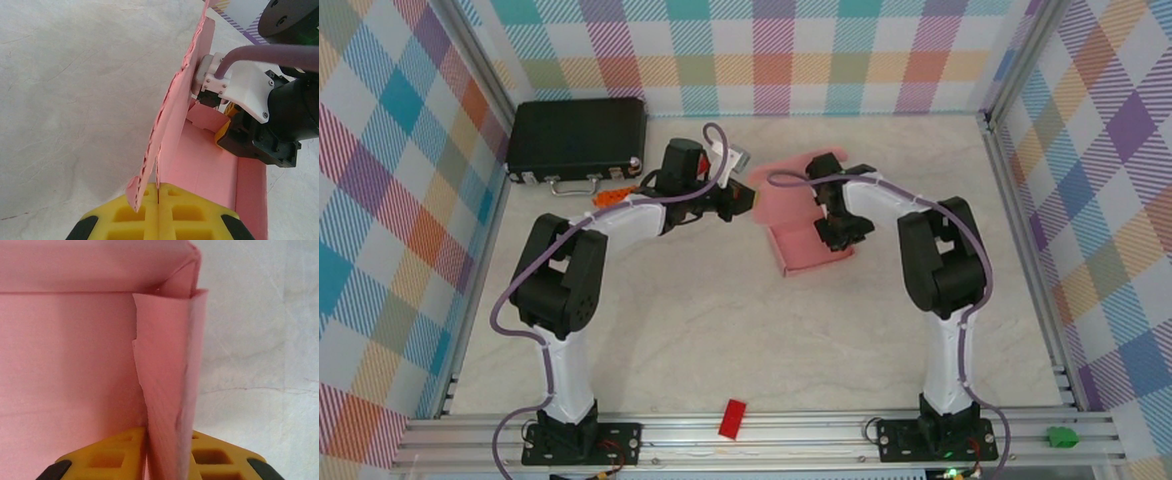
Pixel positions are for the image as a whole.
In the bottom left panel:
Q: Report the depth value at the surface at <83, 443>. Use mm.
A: 87 mm.
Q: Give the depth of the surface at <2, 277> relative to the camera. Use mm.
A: 63 mm.
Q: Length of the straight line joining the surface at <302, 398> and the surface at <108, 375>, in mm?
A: 102 mm.
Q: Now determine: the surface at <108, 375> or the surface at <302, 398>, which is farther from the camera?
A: The surface at <302, 398>.
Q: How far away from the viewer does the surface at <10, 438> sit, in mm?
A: 79 mm.
